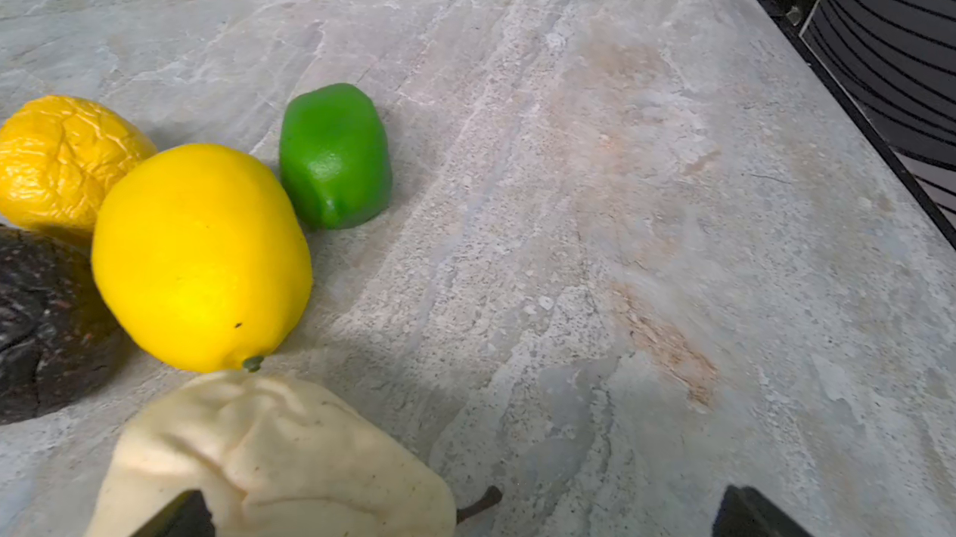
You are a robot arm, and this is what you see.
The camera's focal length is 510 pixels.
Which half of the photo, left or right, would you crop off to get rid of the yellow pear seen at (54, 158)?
left
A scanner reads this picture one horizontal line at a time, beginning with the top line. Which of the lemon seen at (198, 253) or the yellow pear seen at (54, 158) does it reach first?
the yellow pear
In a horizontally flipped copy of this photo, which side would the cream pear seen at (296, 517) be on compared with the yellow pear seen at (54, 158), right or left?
left
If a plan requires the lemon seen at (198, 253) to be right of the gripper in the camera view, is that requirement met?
no
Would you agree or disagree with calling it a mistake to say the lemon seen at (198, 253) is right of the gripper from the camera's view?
agree
